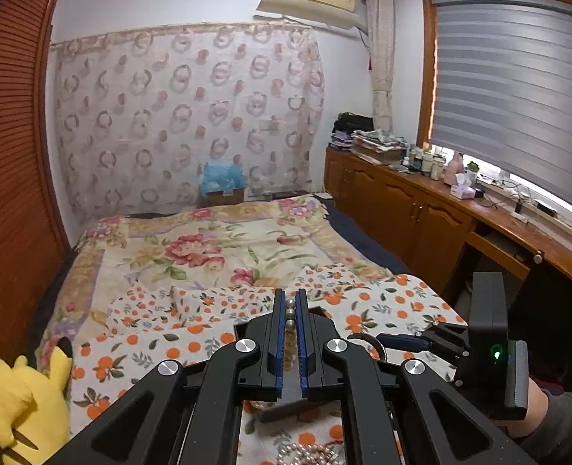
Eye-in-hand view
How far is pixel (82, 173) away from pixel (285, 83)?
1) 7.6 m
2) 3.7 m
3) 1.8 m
3)

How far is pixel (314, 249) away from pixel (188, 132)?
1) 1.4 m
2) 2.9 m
1)

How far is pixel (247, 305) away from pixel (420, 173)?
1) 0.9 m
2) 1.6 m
2)

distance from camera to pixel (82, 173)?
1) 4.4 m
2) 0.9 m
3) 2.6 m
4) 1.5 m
4)

